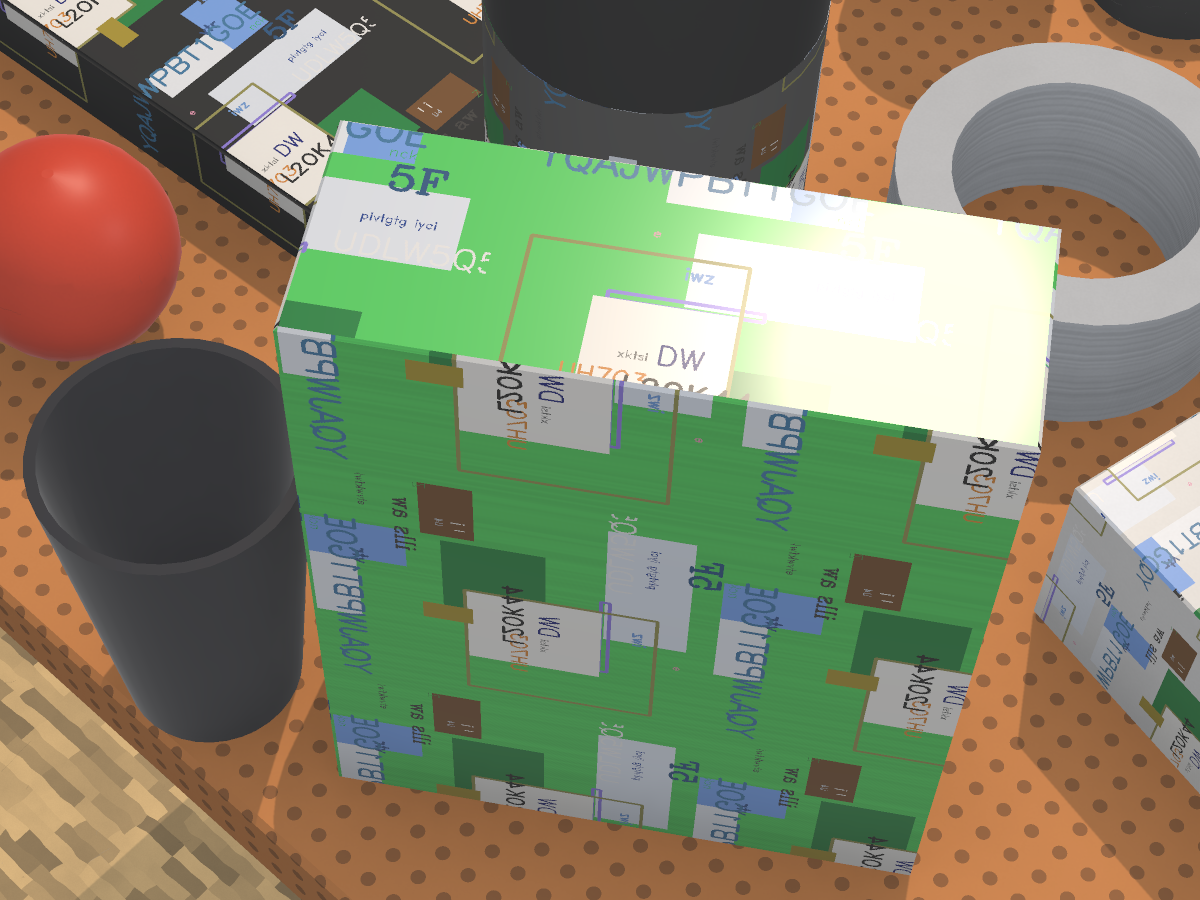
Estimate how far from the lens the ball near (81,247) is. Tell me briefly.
Approximately 68.1cm.
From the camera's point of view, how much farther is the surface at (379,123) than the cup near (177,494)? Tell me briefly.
Around 10.0cm, I think.
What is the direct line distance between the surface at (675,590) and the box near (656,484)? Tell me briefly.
Roughly 4.2cm.
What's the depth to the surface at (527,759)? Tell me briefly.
I'd estimate 62.6cm.
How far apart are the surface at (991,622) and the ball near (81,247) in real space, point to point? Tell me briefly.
~27.8cm
